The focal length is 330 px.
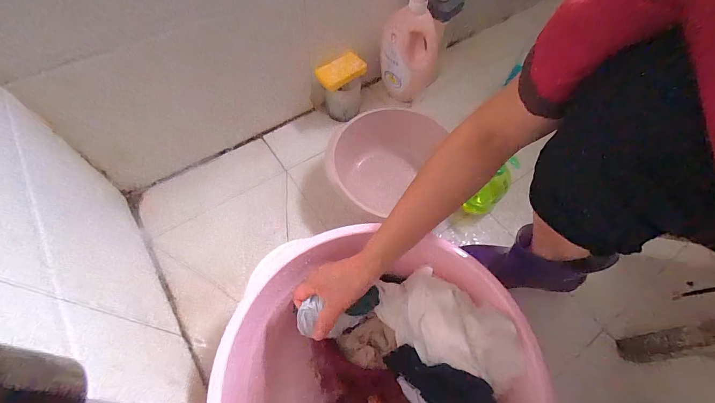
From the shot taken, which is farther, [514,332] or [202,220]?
[202,220]

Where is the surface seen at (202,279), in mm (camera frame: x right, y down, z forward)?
(-285, 143, 603)

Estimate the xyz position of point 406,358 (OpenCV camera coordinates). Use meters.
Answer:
(0.069, 0.222, 0.466)

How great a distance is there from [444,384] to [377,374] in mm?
102

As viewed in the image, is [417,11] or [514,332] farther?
[417,11]

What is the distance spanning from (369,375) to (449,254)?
20.7 centimetres

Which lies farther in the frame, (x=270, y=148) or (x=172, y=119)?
(x=270, y=148)

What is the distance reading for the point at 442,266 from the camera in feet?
1.589

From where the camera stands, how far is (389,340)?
1.628 feet

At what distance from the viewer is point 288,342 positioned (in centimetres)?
53.9

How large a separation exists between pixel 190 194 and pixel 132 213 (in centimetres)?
10.9

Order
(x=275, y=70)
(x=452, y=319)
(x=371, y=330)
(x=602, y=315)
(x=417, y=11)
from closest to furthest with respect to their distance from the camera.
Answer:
(x=452, y=319)
(x=371, y=330)
(x=602, y=315)
(x=417, y=11)
(x=275, y=70)

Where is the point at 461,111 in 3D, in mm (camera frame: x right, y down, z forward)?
(334, -289, 1058)

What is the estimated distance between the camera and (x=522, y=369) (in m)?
0.400

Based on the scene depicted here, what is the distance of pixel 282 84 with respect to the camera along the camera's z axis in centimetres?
74.3

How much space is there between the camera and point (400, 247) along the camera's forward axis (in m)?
0.401

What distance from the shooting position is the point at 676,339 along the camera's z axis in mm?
493

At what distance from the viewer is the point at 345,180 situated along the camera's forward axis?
2.328ft

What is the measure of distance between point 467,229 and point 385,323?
28.5 centimetres

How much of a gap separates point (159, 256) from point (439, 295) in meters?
0.510

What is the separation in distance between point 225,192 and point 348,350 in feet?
1.321

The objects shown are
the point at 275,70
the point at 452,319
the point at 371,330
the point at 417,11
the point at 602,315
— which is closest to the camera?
the point at 452,319

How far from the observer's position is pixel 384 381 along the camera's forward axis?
1.524 feet
